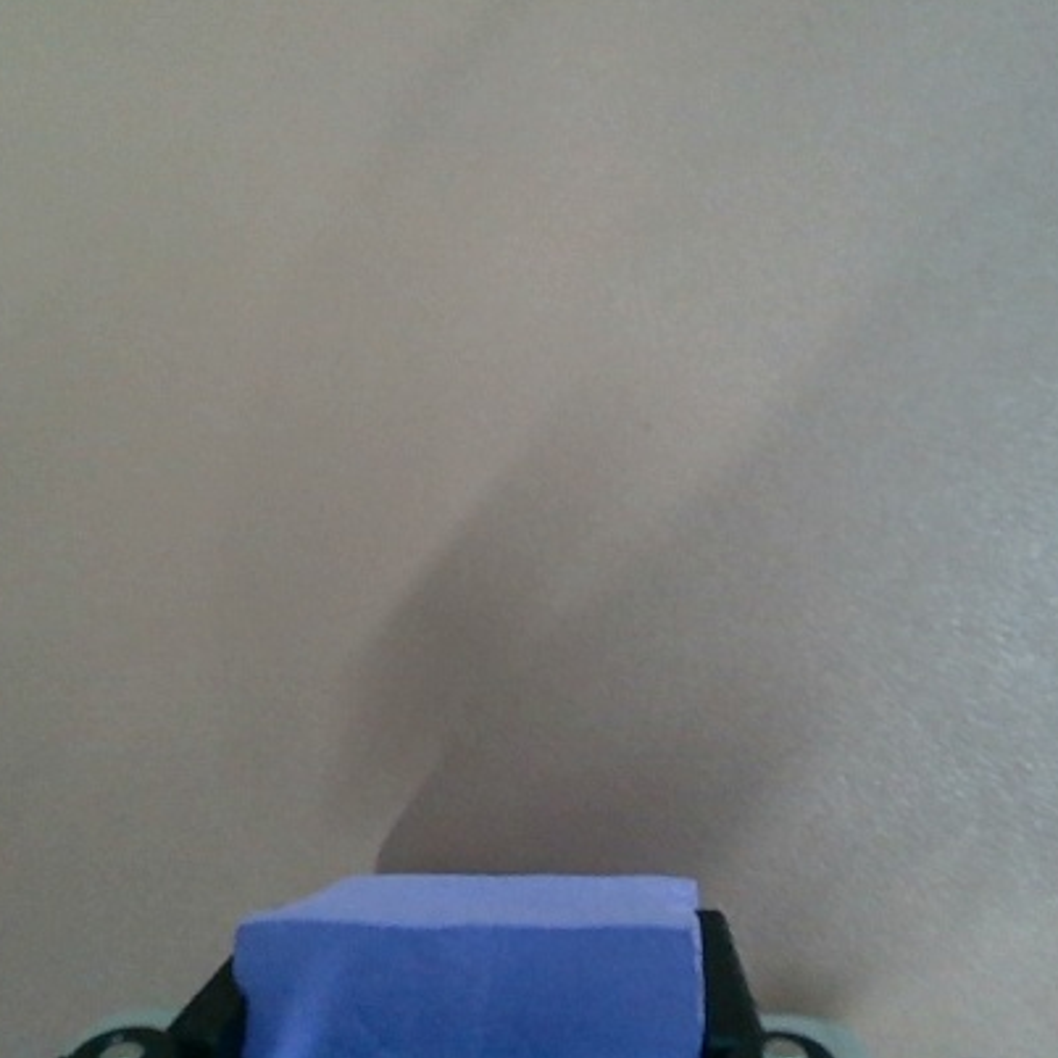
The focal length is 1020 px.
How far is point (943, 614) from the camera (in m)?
0.173
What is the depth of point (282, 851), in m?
0.189
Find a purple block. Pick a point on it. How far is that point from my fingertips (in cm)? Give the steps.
Where the fingertips would meet: pixel (494, 991), depth ≈ 16.4 cm
Purple block: pixel (477, 1043), depth ≈ 12.0 cm
Forward = object depth − fingertip depth = 12.0 − 16.4 = -4.4 cm
Right of the fingertips ≈ 0.1 cm
Down from the fingertips ≈ -1.1 cm
Straight-line distance = √(forward² + right² + down²) = √((-4.4)² + 0.1² + (-1.1)²) = 4.5 cm
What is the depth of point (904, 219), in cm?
18.2
